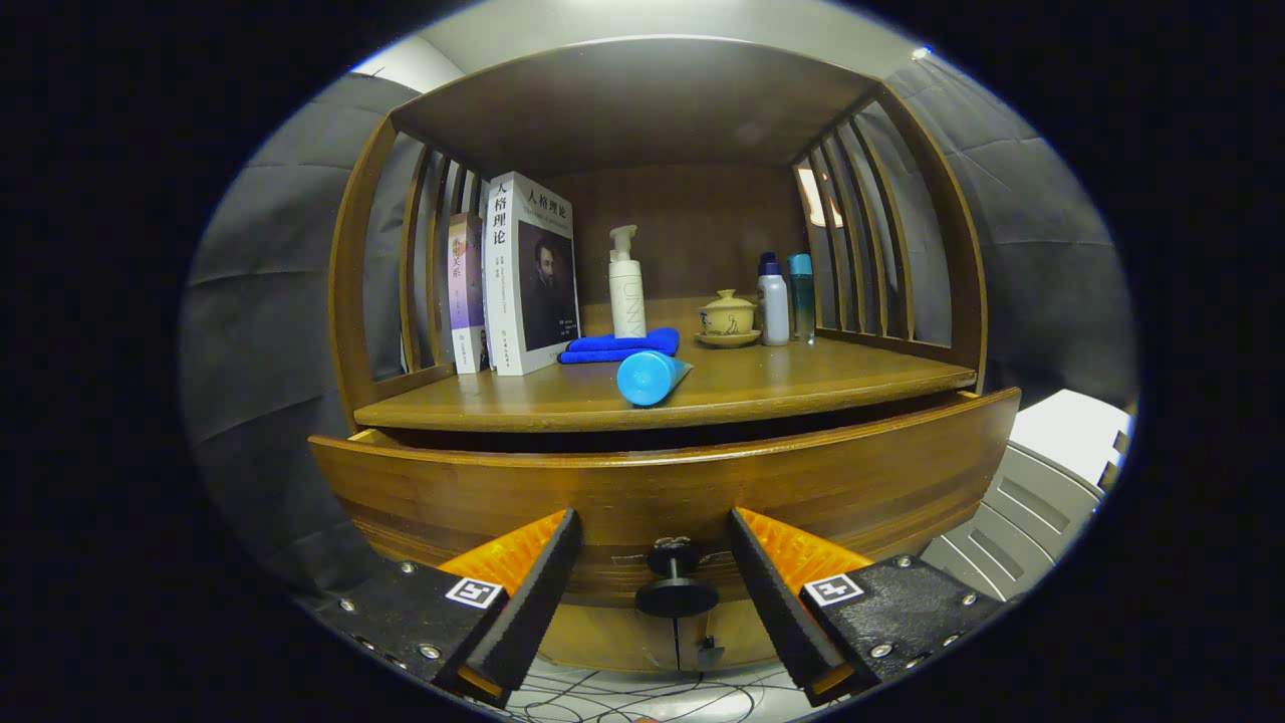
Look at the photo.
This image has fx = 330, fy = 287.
The blue tube sits 7.2in from the camera.
The countertop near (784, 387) sits 8.2in from the camera.
The drawer sits 5.4in from the camera.
The blue tube is roughly 1.3in across.
The distance of the drawer near (663, 481) from the blue tube near (652, 376) is about 2.8in.
